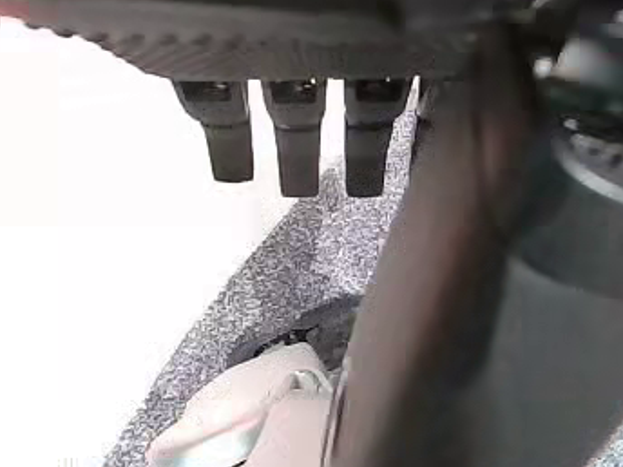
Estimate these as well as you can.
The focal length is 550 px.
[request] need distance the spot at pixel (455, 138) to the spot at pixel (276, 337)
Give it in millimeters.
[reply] 554 mm.
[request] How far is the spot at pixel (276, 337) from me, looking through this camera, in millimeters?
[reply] 601 mm.
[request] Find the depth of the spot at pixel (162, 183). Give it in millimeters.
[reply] 619 mm.
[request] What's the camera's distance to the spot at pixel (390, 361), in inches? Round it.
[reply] 3 in.
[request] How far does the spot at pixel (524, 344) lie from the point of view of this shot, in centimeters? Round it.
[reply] 6 cm.
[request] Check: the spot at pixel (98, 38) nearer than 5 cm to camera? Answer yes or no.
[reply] No.
